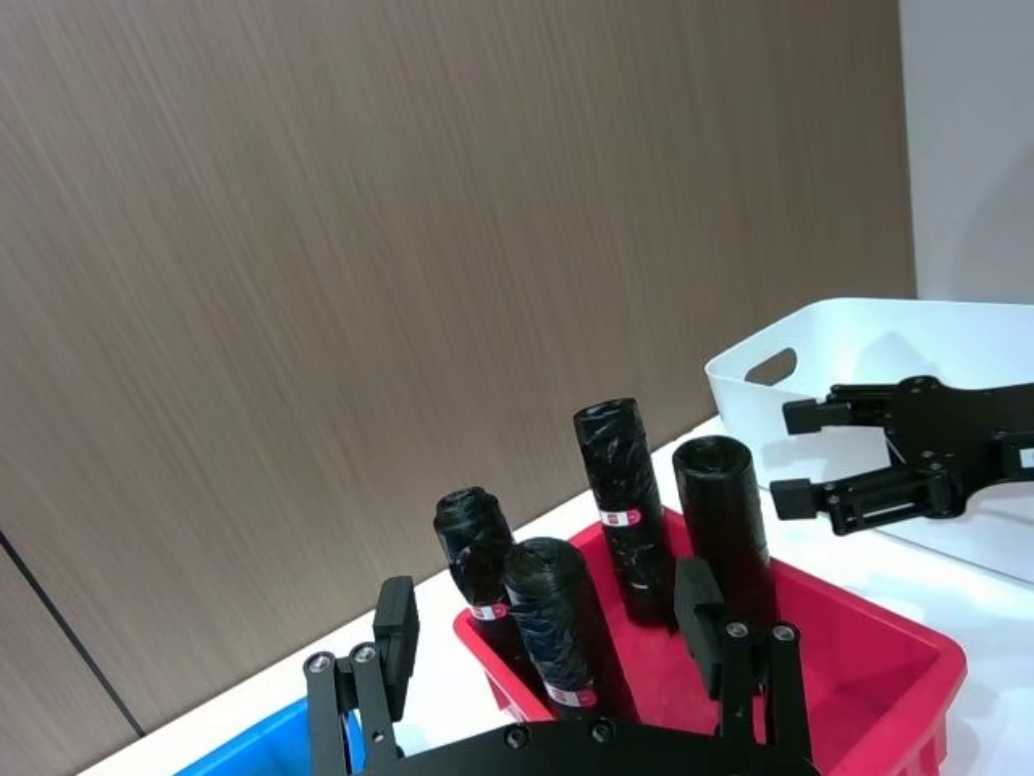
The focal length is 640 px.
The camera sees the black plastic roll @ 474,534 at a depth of 37.5 cm.
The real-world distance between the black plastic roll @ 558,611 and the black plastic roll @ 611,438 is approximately 15.3 cm.
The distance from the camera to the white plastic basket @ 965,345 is 55.2 cm.
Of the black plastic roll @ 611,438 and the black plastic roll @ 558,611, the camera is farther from the black plastic roll @ 611,438.
